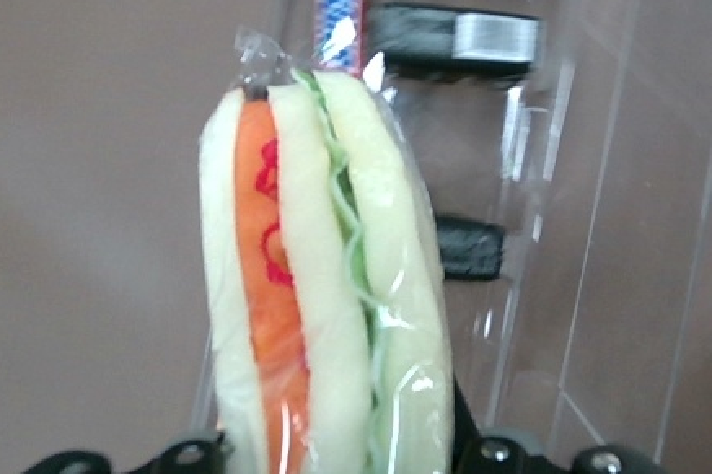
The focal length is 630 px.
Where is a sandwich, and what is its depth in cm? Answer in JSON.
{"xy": [321, 251], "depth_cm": 13.2}
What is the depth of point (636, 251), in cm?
42.3
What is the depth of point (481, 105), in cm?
42.3
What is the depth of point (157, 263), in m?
0.430
